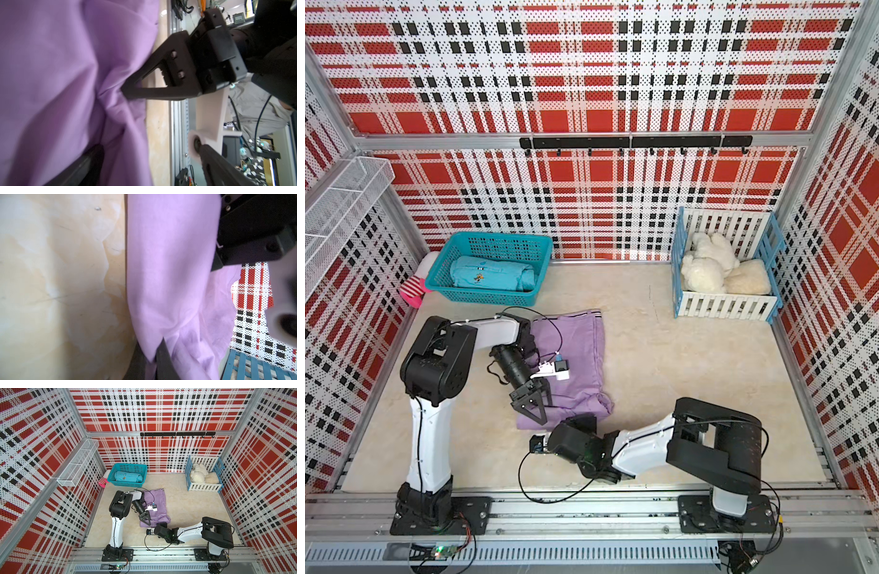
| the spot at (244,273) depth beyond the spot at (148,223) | 43.7 cm |
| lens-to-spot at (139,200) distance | 7.3 cm |
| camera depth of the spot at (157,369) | 6.4 cm |
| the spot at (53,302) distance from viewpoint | 5.7 cm |
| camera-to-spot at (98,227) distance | 7.0 cm |
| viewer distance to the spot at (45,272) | 5.4 cm |
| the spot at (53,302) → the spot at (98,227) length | 5.0 cm |
